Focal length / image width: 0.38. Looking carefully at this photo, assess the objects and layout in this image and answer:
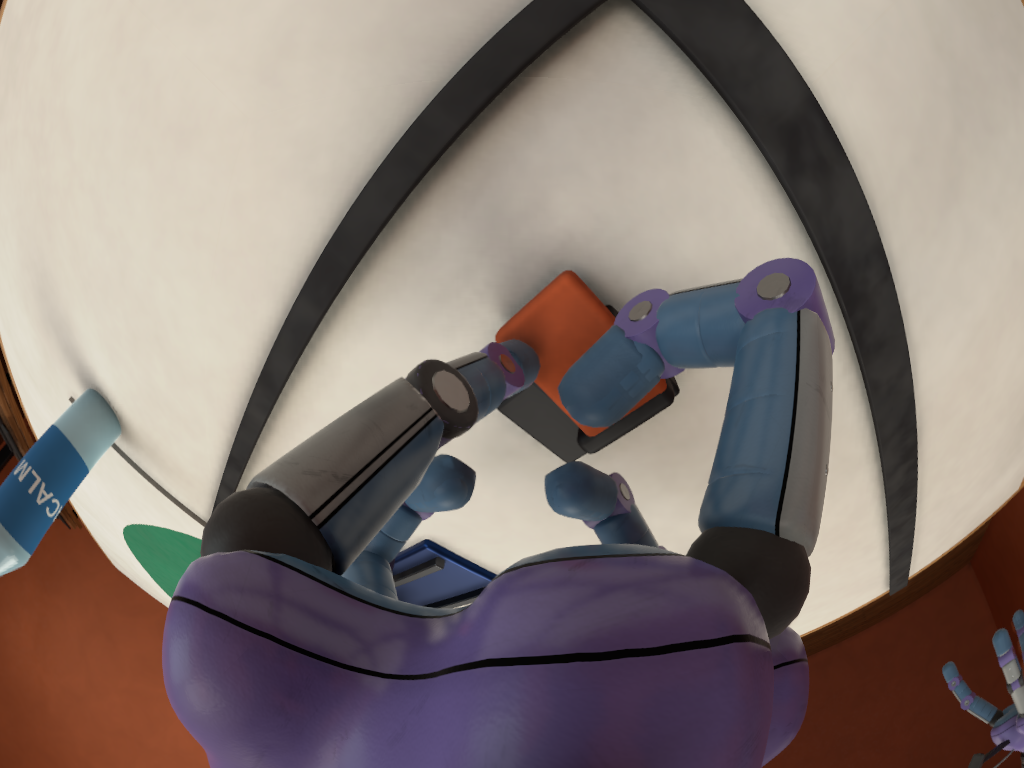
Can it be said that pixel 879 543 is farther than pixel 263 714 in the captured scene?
Yes

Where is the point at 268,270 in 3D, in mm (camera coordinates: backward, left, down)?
(-184, 137, -64)

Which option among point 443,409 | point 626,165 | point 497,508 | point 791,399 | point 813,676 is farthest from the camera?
point 813,676

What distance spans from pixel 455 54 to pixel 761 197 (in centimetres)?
14.6

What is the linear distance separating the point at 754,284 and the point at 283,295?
0.221 meters

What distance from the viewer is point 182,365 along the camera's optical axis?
0.235 metres

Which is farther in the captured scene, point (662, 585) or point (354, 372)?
point (354, 372)

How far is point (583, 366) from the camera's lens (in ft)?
0.363

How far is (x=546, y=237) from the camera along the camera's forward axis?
164mm

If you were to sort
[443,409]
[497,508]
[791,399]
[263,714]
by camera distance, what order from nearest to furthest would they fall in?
[263,714], [791,399], [443,409], [497,508]

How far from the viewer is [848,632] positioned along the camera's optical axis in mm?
3031

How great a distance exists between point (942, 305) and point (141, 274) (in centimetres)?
56.0

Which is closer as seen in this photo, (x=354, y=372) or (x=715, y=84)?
(x=715, y=84)

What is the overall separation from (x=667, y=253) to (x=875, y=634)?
6734mm

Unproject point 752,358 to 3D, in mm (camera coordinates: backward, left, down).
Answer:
(-67, -47, -5)

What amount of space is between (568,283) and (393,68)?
12.3cm

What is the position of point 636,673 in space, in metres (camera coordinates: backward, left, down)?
(-0.023, -0.009, 0.022)

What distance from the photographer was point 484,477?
0.856ft

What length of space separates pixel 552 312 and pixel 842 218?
14.9 centimetres

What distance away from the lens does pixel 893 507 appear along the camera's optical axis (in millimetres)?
238

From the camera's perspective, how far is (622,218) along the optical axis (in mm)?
155

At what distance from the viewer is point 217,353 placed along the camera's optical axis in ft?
0.732

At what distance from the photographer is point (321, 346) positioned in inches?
8.30
